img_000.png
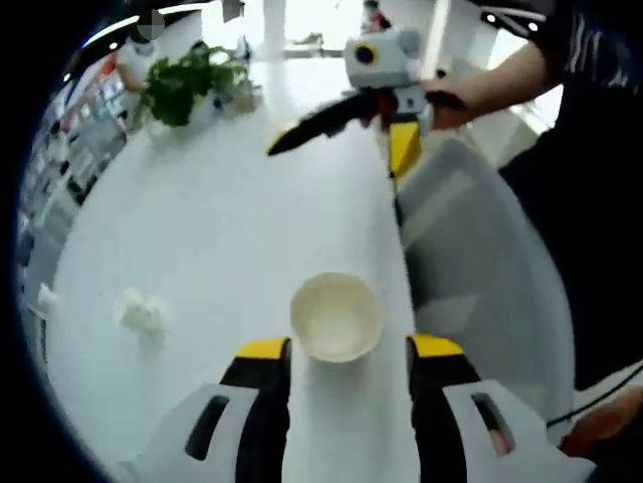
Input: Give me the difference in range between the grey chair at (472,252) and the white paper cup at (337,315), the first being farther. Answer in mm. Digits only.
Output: 90
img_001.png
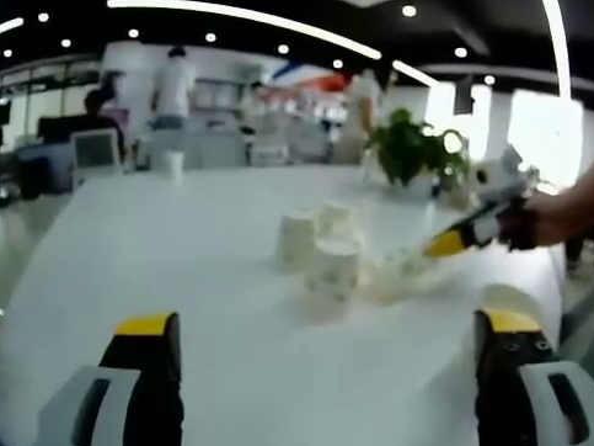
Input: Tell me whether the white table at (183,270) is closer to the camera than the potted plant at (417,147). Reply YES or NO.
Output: YES
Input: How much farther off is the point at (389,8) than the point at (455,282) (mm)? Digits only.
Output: 2172
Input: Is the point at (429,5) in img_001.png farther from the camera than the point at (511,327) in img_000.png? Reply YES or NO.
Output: YES
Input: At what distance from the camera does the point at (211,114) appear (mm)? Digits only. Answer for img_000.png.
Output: 507
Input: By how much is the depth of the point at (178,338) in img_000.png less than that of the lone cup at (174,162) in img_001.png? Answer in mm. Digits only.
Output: 616
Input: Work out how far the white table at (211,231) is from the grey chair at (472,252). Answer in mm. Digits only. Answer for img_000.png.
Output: 405
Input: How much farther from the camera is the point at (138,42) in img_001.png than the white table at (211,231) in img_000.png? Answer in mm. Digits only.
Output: 2924
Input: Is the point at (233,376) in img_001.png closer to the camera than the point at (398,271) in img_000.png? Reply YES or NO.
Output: YES
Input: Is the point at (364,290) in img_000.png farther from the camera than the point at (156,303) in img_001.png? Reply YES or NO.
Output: NO
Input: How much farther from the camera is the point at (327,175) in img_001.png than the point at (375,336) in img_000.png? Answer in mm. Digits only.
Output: 950
